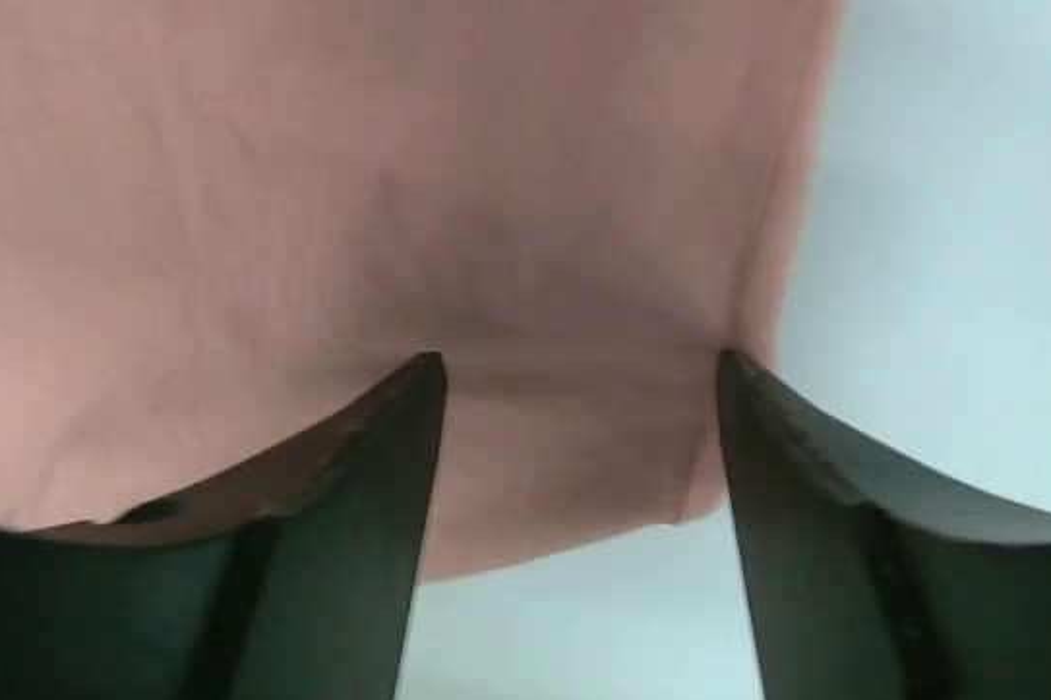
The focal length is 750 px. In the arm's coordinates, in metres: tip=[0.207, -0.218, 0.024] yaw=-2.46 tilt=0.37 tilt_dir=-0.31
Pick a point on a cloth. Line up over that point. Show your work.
Cloth: at (337, 93)
Where the gripper would land: (584, 335)
Error right in the picture ≈ -0.047 m
Error up in the picture ≈ 0.050 m
Picture right, in the arm's axes = (cos(yaw), sin(yaw)) = (cos(-2.46), sin(-2.46)) = (-0.777, -0.630)
Picture up, in the arm's axes = (-sin(yaw), cos(yaw)) = (0.630, -0.777)
Move = error right × picture right + error up × picture up = -0.047 × (-0.777, -0.630) + 0.050 × (0.630, -0.777) = (0.068, -0.009) m
Target = tip + move = (0.207, -0.218) + (0.068, -0.009) = (0.275, -0.227) m
Distance to move = √(0.068² + (-0.009)²) = 0.069 m
Lined up before the move (within 0.02 m)? 0.069 ≥ 0.02, so no
